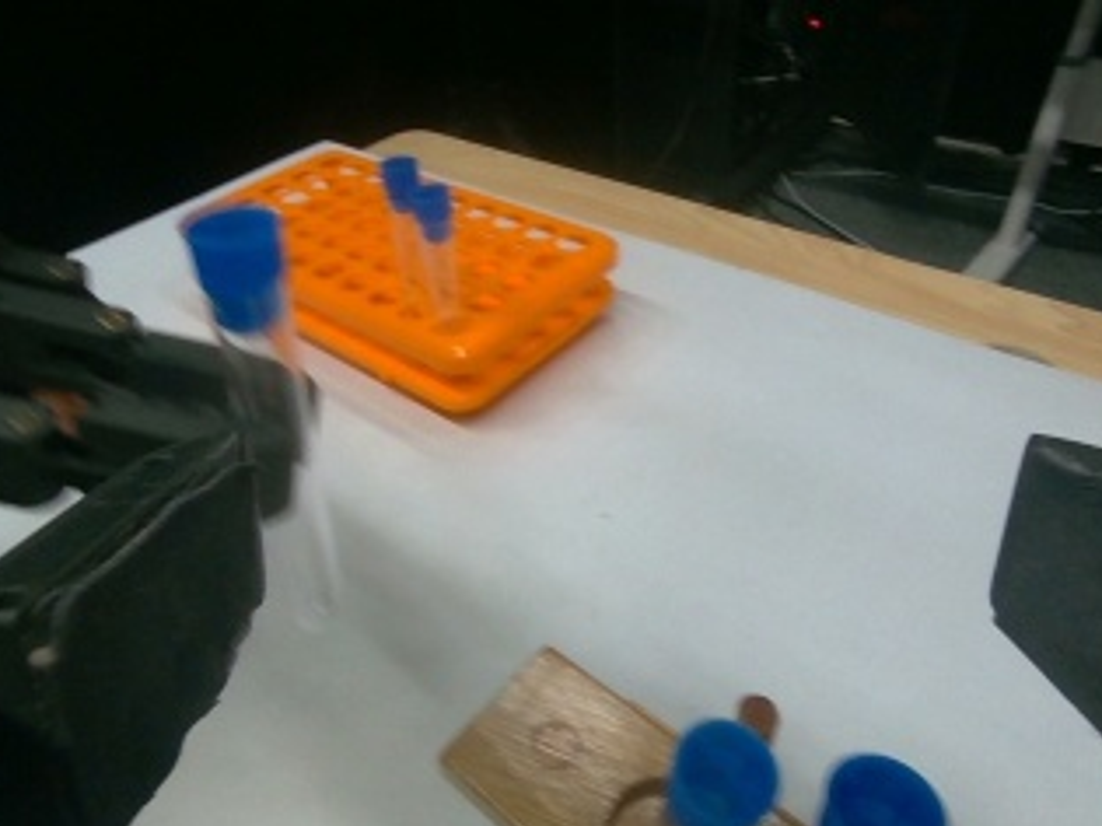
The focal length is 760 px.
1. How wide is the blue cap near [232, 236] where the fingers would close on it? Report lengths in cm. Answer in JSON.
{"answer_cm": 1.3}
